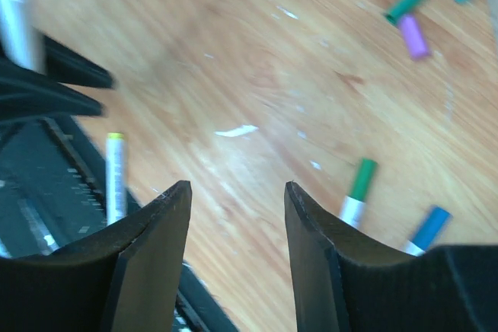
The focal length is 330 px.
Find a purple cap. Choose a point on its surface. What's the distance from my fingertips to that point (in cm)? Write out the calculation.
Where the fingertips would meet: at (237, 190), depth ≈ 14.9 cm
Purple cap: at (409, 27), depth ≈ 23.4 cm
Ahead = object depth - fingertip depth = 23.4 - 14.9 = 8.5 cm
Right of the fingertips ≈ 12.0 cm
Down from the fingertips ≈ -10.6 cm
Straight-line distance = sqrt(ahead^2 + right^2 + down^2) = sqrt(8.5^2 + 12.0^2 + (-10.6)^2) = 18.1 cm
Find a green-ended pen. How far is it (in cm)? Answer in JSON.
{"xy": [411, 0], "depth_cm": 23.5}
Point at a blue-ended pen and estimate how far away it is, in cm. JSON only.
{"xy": [432, 227], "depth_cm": 21.9}
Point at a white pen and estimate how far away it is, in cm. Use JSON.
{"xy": [115, 183], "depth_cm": 29.8}
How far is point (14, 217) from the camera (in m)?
0.337
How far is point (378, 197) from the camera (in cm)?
23.9
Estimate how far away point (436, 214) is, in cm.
22.0
